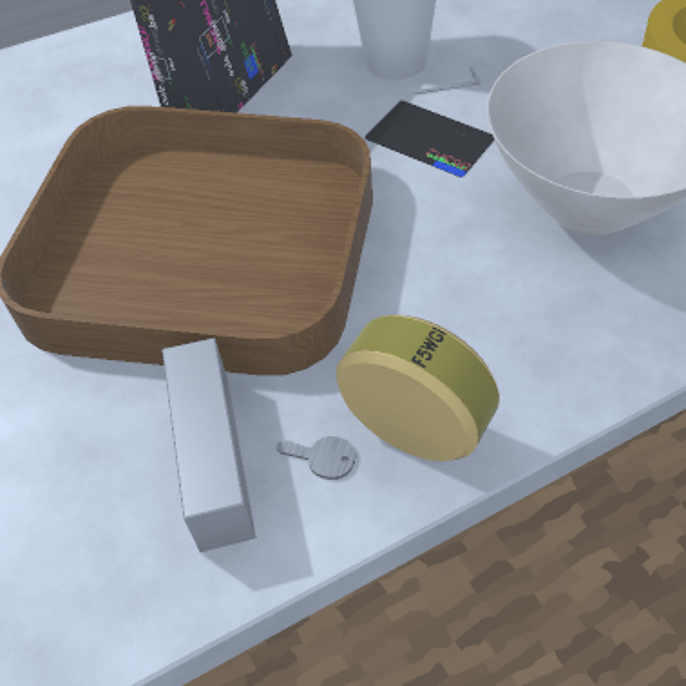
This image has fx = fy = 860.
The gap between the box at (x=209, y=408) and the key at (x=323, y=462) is 2 centimeters.
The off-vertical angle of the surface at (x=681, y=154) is 33°.
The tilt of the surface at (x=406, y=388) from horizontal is 90°.
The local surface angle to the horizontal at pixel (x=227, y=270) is 0°.
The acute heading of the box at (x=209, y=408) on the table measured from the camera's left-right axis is 77°.
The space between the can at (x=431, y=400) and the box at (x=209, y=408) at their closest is 6 centimeters.
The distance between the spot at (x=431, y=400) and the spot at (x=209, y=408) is 12 centimeters.
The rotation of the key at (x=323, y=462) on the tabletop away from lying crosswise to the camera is 17°.
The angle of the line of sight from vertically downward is 37°.
